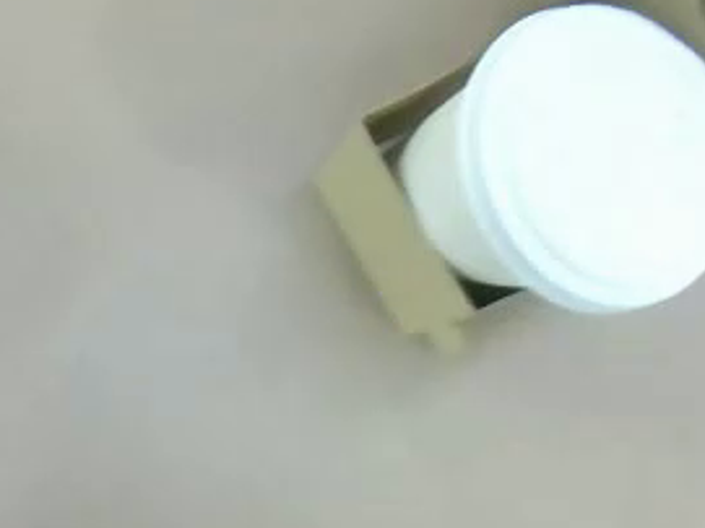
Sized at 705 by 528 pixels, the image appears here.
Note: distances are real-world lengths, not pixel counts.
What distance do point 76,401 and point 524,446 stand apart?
0.675 feet

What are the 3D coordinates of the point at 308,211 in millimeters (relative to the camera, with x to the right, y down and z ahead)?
(-19, -24, 425)

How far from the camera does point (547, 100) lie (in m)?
0.25

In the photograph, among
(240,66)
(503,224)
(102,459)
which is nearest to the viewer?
(503,224)

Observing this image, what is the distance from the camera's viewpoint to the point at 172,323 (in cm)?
40.3

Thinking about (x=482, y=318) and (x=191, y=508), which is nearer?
(x=191, y=508)

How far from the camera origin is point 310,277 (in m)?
0.42

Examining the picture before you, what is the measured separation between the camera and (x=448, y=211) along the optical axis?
293 mm

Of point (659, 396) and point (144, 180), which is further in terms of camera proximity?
point (659, 396)

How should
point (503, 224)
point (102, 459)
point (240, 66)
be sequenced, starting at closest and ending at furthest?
point (503, 224) → point (102, 459) → point (240, 66)

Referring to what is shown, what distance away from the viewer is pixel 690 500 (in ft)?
1.48

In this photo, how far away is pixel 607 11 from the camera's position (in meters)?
0.26

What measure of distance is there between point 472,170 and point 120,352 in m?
0.20

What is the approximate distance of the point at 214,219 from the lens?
415 millimetres

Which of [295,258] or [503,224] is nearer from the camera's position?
[503,224]

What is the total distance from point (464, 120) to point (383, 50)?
201 mm

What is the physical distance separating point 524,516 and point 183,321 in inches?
7.17

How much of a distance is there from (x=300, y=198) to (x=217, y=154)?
42mm

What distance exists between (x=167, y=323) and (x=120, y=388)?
1.37 inches

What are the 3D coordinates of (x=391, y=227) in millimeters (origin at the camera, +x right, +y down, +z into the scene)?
(15, -14, 352)

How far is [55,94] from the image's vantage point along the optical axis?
0.41 meters

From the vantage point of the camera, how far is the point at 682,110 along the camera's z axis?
0.26m

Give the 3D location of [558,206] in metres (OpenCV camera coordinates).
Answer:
(0.055, -0.016, 0.248)
